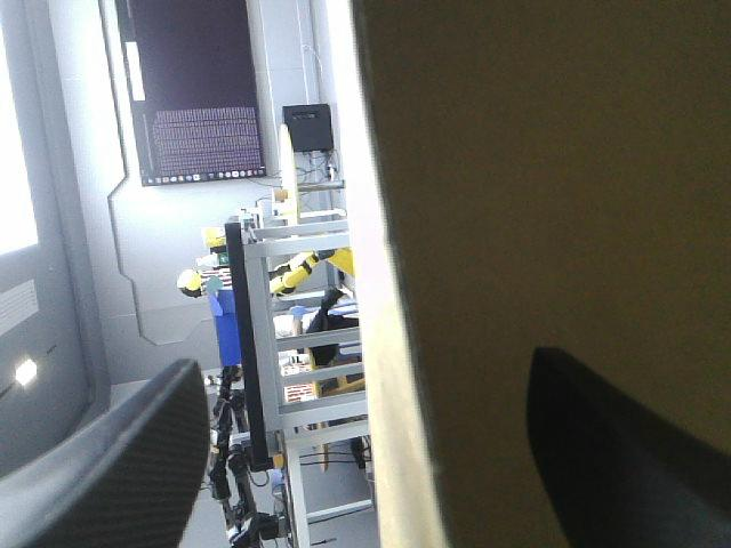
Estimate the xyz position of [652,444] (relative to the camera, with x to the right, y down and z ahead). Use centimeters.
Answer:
(4.1, 2.8, 8.0)

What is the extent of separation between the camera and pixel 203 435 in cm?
11.7

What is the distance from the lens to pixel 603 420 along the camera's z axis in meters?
0.087

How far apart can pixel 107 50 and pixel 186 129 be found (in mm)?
762

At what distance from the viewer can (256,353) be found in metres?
1.635

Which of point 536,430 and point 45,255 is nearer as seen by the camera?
point 536,430

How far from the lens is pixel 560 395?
10.2 centimetres

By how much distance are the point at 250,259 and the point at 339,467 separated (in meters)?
2.242

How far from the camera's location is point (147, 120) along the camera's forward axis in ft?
14.300

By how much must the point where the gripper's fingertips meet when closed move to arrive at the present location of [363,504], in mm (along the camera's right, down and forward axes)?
(13, 1407, 3044)

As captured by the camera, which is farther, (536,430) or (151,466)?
(536,430)

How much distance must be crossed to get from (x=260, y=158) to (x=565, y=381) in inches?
183.60

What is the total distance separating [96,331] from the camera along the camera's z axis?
4.664m

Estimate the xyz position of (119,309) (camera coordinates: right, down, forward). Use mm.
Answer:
(-1990, 528, 4682)

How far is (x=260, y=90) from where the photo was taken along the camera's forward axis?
449.9 centimetres

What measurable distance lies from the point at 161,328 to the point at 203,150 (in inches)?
61.11

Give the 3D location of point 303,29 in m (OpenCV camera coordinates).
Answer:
(-0.457, -1.716, 4.482)

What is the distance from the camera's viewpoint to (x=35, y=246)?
156.56 inches

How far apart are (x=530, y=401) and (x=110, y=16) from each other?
476.7 centimetres

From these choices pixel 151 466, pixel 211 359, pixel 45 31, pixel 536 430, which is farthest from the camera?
pixel 211 359

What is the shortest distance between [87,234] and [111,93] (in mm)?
1115

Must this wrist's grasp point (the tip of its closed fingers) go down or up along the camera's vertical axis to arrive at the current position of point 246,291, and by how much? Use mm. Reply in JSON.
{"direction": "down", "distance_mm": 97}

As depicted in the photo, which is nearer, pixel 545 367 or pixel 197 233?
pixel 545 367

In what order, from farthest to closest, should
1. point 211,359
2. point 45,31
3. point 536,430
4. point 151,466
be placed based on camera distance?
point 211,359 → point 45,31 → point 536,430 → point 151,466

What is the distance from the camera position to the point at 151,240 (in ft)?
15.117

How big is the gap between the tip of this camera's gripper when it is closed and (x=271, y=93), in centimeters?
463.0

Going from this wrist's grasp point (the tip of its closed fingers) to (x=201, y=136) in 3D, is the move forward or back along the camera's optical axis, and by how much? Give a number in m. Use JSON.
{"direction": "forward", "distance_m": 4.363}
